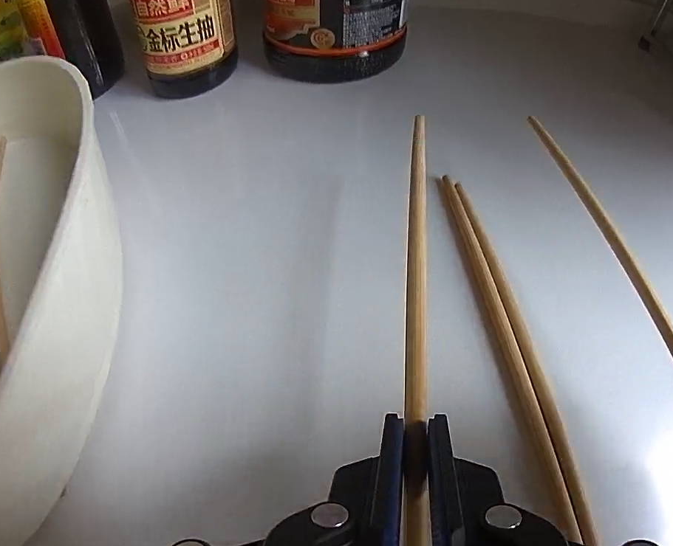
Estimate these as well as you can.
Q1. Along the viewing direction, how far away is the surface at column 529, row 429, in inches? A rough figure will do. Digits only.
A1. 6

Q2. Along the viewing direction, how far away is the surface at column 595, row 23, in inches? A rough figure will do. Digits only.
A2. 14

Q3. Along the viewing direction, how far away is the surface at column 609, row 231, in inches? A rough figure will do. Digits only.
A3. 8

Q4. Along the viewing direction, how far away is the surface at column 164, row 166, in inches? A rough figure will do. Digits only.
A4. 10

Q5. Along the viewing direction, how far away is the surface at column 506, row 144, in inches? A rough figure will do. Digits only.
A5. 10

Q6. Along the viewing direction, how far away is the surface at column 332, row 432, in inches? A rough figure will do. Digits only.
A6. 7

